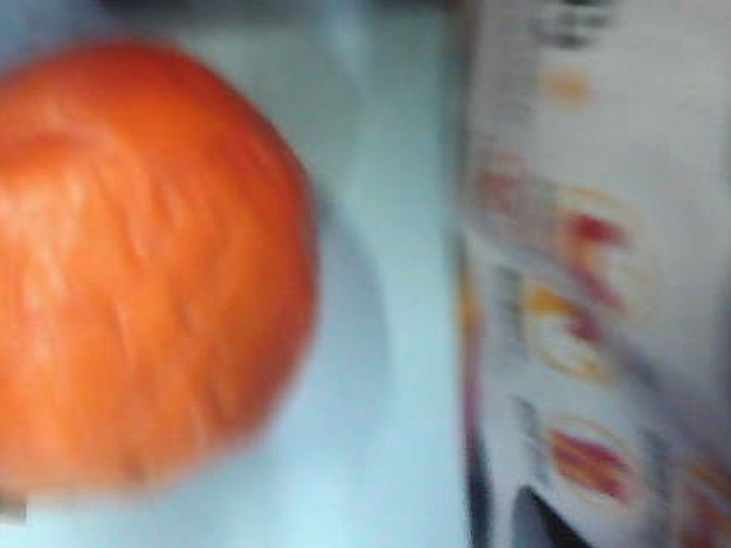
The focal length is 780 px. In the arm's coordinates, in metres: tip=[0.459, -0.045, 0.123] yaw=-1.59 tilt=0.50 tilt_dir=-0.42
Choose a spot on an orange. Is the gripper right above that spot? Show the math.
Orange: pixel (87, 271)
Where the gripper would land: (188, 431)
Gap right in the image ≈ -0.015 m
Gap up in the image ≈ 0.025 m
Image right, in the arm's axes = (cos(yaw), sin(yaw)) = (cos(-1.59), sin(-1.59)) = (-0.019, -1.000)
Image up, in the arm's axes = (-sin(yaw), cos(yaw)) = (1.000, -0.019)
Move = gap right * image right + gap up * image up = -0.015 * (-0.019, -1.000) + 0.025 * (1.000, -0.019) = (0.025, 0.015) m
New position = tip + move = (0.459, -0.045) + (0.025, 0.015) = (0.484, -0.030) m
Distance to move = sqrt(0.025^2 + 0.015^2) = 0.029 m
Lined up (within 0.02 m)? 0.029 >= 0.02, so no
